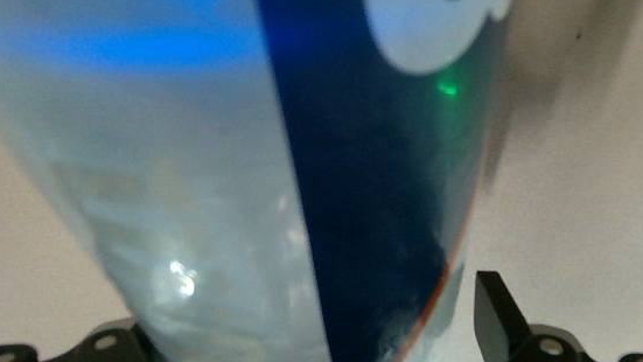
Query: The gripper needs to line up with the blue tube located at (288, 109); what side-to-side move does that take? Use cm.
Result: It comes to 1.0 centimetres left.
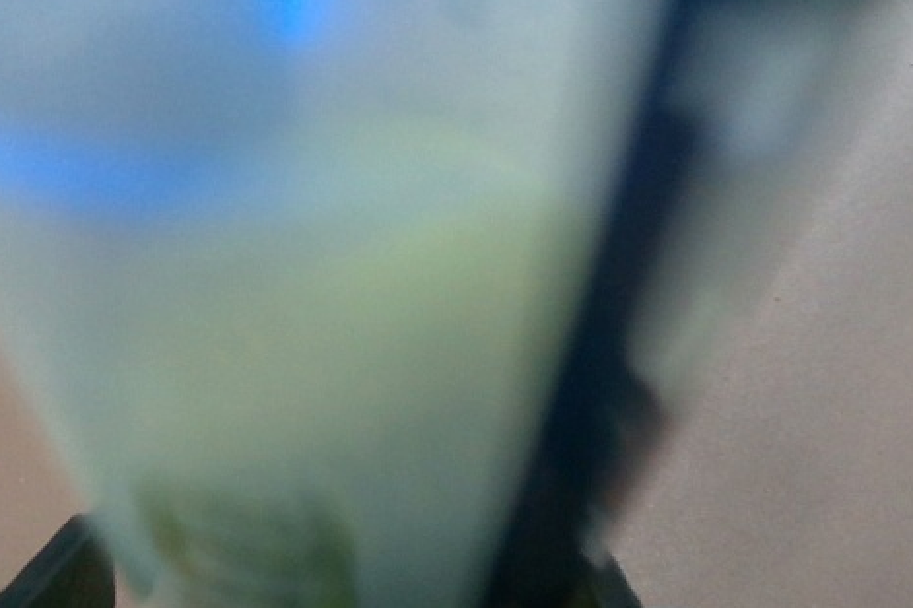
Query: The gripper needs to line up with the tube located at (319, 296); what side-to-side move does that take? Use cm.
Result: It comes to 1.2 centimetres left.
